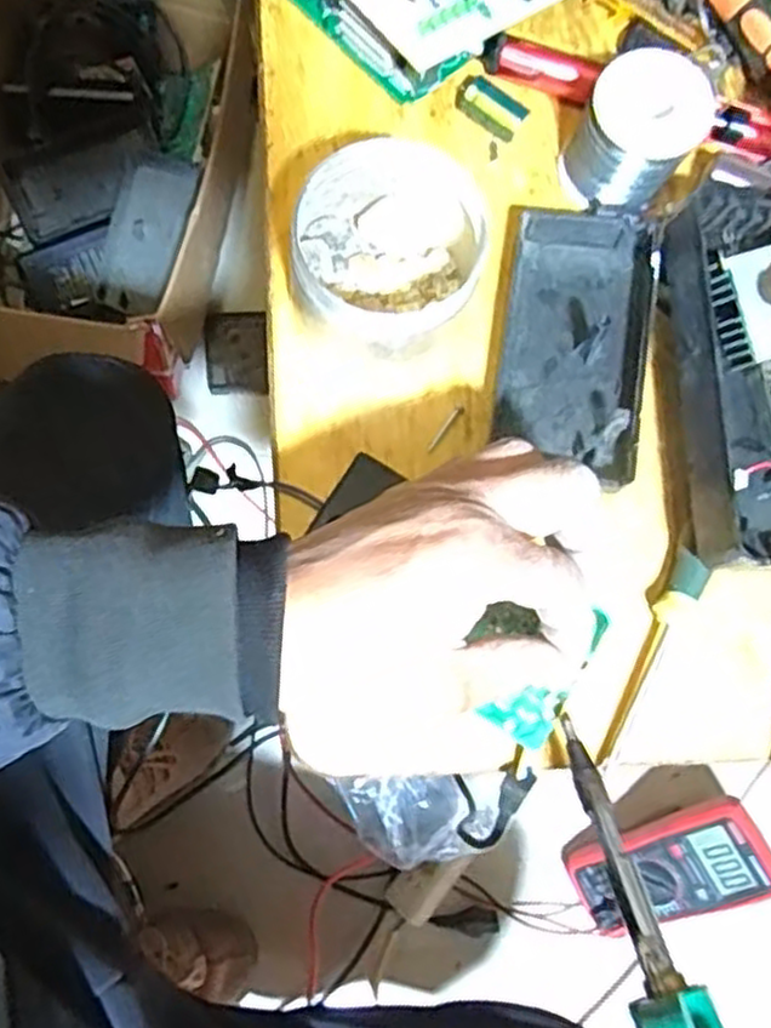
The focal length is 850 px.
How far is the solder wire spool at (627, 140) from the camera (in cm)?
40.8
